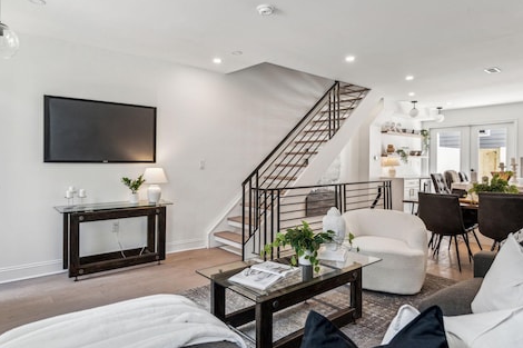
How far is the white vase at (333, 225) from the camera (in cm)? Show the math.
Opposite edges: (335, 206), (335, 242)
True size ≈ 29.1 cm
Apparent size = 242 - 206 = 36 px
Focal length ≈ 350 px
Depth = focal length * true size / apparent size = 350 * 29.1 / 36 = 282.9 cm
